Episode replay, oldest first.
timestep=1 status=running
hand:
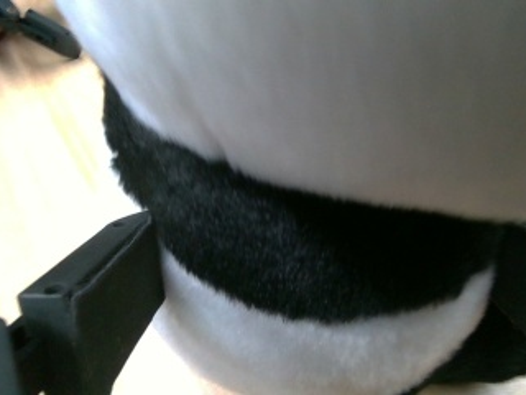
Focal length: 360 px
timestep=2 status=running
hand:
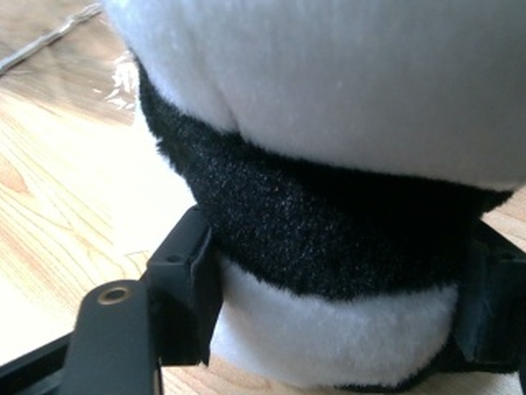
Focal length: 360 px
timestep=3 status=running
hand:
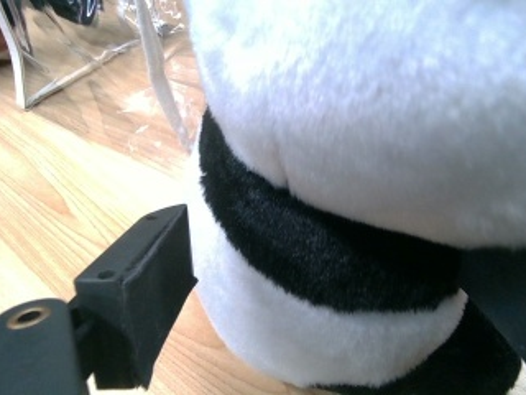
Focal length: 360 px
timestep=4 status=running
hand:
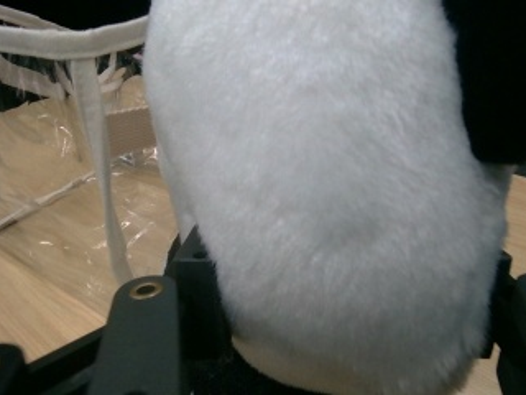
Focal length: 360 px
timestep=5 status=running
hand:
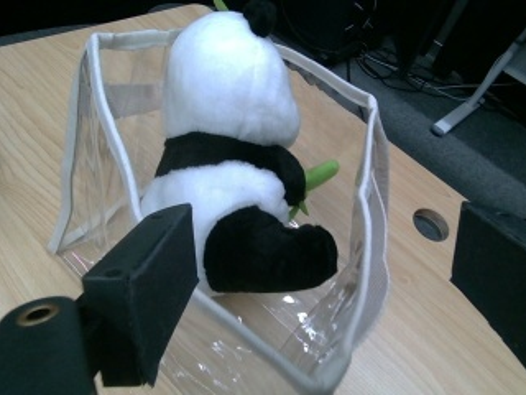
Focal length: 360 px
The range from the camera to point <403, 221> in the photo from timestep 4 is 60 mm.
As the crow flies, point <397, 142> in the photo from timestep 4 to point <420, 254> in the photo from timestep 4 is 20 mm.
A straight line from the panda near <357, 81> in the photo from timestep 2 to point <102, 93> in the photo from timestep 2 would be 292 mm long.
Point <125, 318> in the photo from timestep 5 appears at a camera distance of 64 mm.
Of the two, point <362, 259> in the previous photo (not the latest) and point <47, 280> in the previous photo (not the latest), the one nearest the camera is point <362, 259> in the previous photo (not the latest).
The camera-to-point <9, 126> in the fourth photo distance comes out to 348 mm.
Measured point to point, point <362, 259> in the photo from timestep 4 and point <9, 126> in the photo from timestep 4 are 388 mm apart.
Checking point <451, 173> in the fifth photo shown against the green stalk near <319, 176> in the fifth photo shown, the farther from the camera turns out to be point <451, 173> in the fifth photo shown.
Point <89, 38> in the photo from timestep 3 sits 444 mm from the camera.
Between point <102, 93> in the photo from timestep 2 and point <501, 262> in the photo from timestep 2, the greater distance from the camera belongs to point <102, 93> in the photo from timestep 2.
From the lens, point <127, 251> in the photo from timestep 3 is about 79 mm away.
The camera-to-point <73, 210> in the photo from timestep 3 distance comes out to 263 mm.
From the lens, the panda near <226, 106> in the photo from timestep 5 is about 237 mm away.
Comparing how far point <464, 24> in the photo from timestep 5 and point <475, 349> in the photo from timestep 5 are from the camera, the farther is point <464, 24> in the photo from timestep 5.
